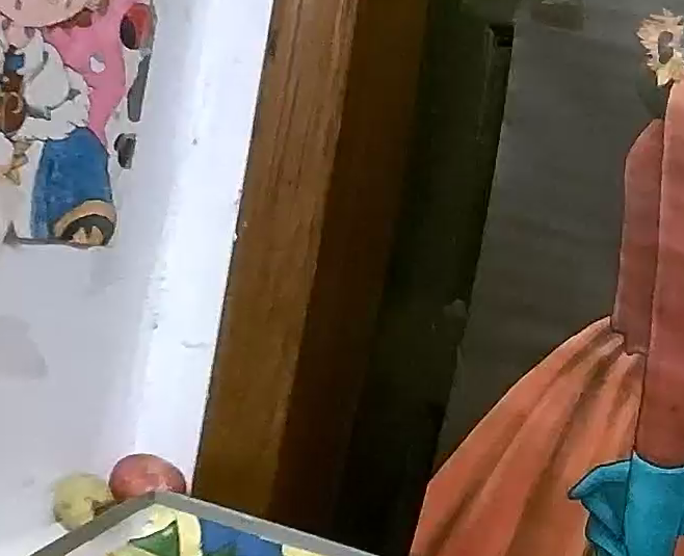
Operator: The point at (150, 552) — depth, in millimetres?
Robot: 558 millimetres
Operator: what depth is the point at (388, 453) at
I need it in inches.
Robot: 33.8 inches
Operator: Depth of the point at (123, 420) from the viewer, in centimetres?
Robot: 68.0 centimetres
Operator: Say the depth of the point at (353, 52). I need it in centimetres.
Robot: 66.7 centimetres
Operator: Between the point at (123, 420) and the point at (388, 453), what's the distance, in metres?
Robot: 0.318 metres
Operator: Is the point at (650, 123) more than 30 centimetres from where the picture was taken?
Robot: Yes
